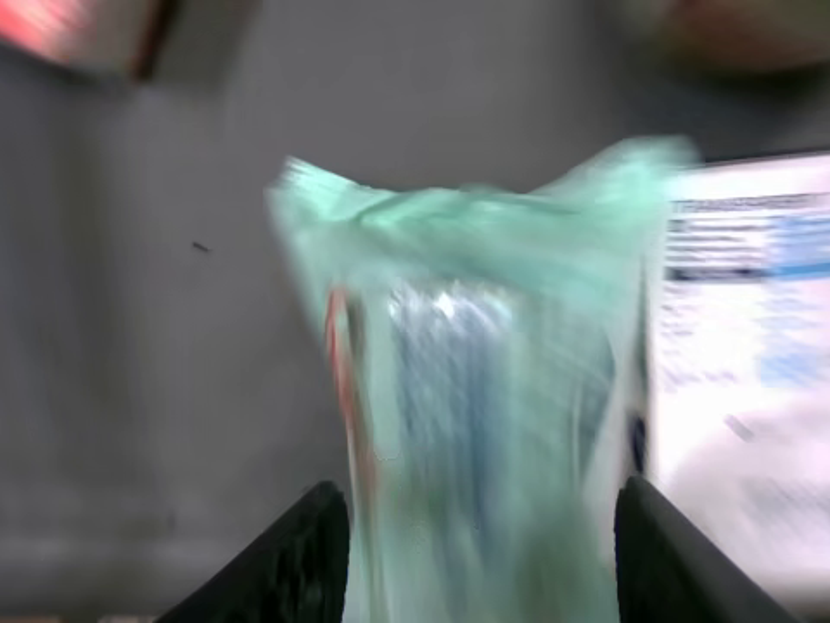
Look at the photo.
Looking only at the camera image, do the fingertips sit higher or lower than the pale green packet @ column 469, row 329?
lower
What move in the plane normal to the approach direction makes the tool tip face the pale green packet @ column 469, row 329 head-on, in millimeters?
left by 3, up by 11
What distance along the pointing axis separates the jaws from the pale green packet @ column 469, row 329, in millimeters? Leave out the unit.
45
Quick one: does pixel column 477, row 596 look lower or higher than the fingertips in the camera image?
lower
